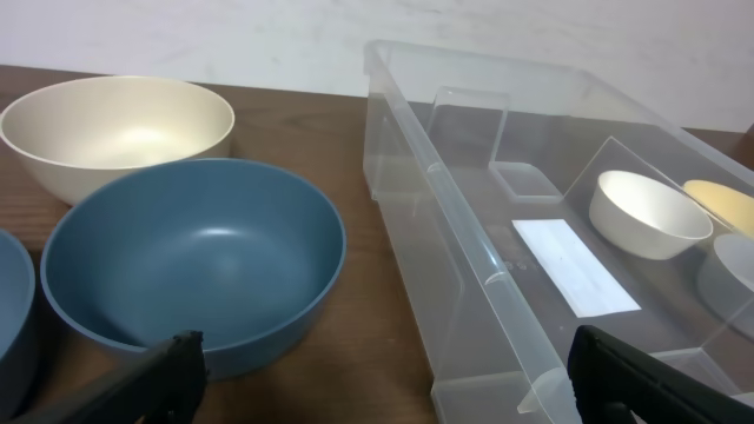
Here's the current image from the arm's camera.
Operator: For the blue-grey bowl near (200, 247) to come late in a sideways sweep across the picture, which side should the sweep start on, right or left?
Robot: Right.
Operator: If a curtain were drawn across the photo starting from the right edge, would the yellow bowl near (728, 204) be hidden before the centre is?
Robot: Yes.
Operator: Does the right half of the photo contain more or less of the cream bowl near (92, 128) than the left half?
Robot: Less.
